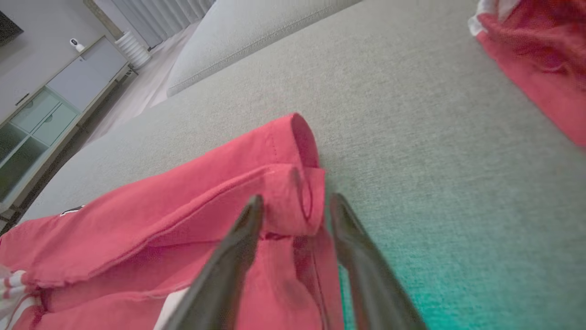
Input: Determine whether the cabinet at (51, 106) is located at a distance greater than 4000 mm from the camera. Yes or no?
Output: no
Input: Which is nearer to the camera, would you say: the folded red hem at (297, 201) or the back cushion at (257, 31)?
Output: Should be the folded red hem.
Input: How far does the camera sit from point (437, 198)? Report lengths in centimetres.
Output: 10.6 cm, roughly.
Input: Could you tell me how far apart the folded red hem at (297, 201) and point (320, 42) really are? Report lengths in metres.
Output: It's about 0.207 m.
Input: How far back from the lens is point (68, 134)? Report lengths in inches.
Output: About 72.7 in.
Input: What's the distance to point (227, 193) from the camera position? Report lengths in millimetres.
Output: Point (227, 193) sits about 121 mm away.
